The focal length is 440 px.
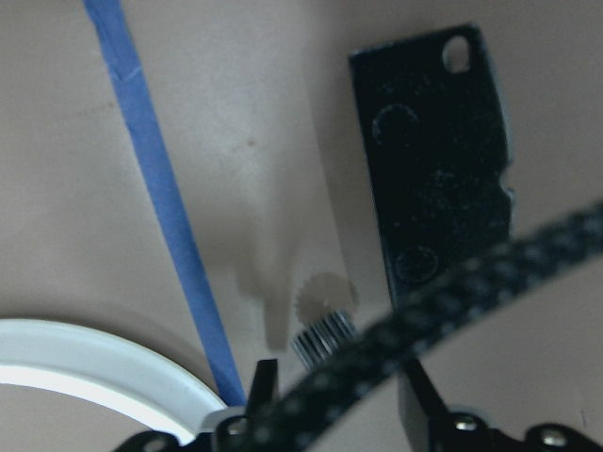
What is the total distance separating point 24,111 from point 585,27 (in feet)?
0.539

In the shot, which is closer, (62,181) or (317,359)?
(62,181)

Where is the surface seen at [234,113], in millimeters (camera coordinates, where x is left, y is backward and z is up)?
(21, -131, 34)

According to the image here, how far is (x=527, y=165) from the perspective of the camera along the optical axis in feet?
0.447

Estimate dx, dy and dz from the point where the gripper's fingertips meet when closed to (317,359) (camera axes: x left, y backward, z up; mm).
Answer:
(7, -2, 9)

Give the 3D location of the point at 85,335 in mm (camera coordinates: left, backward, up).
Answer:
(80, -159, -39)

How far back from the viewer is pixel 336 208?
143 millimetres

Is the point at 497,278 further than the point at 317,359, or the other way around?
the point at 317,359

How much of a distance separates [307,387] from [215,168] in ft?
0.239

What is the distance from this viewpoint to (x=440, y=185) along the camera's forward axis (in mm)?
129

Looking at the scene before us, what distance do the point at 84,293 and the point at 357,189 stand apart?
0.342 ft

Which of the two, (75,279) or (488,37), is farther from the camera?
(75,279)

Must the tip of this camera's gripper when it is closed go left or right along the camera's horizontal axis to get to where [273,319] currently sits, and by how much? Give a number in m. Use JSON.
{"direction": "left", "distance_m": 0.024}

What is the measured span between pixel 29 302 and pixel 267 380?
0.093 meters

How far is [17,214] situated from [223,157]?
0.073m

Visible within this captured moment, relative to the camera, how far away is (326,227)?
0.146 m

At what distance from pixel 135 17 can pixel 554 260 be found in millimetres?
149

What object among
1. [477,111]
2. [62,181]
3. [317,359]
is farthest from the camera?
[317,359]

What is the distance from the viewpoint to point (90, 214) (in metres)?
0.145

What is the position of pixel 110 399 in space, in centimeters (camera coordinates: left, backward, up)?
(6.4, -14.4, -5.7)

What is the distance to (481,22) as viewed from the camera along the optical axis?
12.0 centimetres

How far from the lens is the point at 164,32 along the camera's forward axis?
12.3 centimetres

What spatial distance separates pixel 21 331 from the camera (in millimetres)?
156

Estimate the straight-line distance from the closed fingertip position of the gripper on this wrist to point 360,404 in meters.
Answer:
0.023

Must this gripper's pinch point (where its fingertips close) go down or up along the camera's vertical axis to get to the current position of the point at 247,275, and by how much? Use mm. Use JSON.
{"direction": "up", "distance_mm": 41}

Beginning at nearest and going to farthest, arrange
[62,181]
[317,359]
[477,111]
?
[477,111] < [62,181] < [317,359]

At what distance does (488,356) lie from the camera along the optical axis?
167 millimetres
